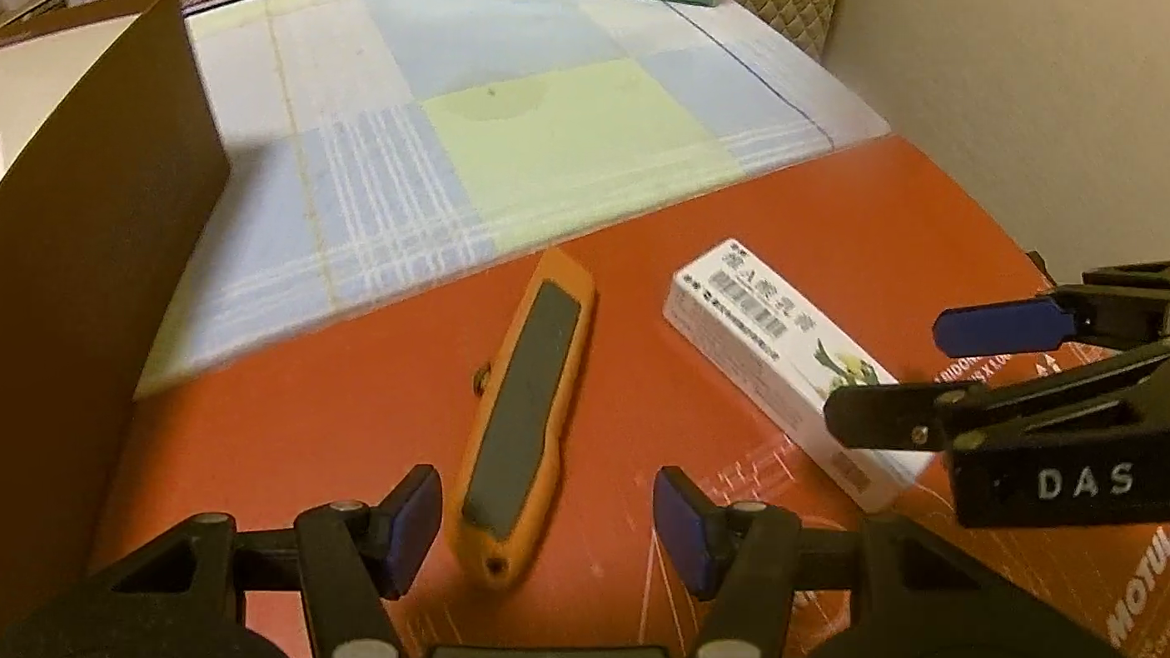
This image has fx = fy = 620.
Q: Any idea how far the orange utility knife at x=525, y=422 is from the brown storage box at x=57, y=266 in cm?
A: Around 17.9 cm
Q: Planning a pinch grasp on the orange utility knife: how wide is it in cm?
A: Around 3.3 cm
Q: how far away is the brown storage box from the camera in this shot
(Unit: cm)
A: Around 16.7 cm
